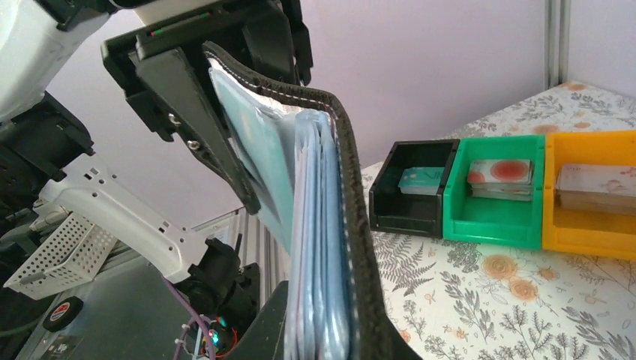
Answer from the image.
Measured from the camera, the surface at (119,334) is 24.1 inches away.
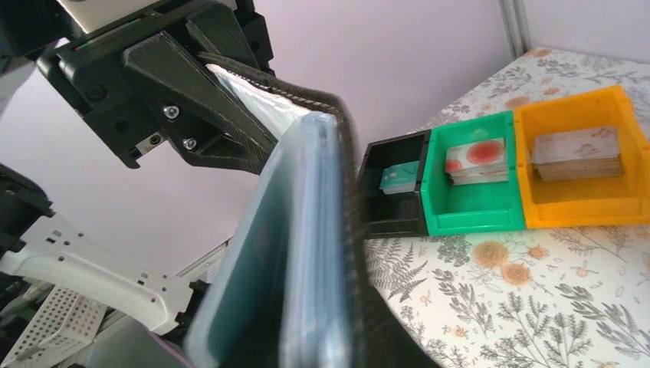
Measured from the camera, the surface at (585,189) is 16.5 inches away.
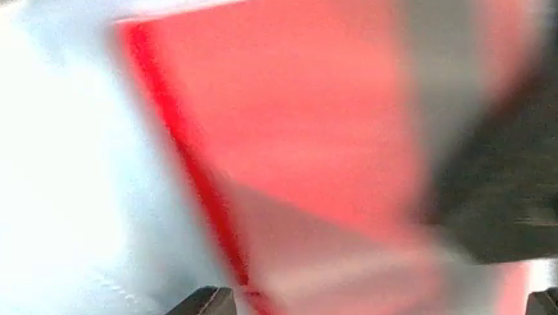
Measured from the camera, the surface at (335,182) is 3.4 inches away.
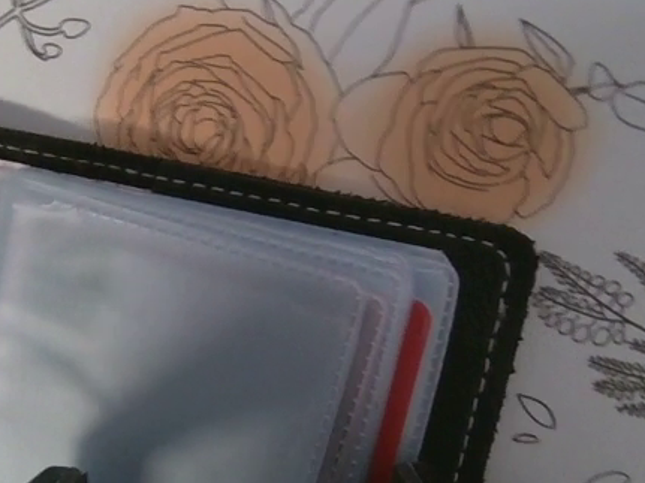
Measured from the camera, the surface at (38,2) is 4.1 inches away.
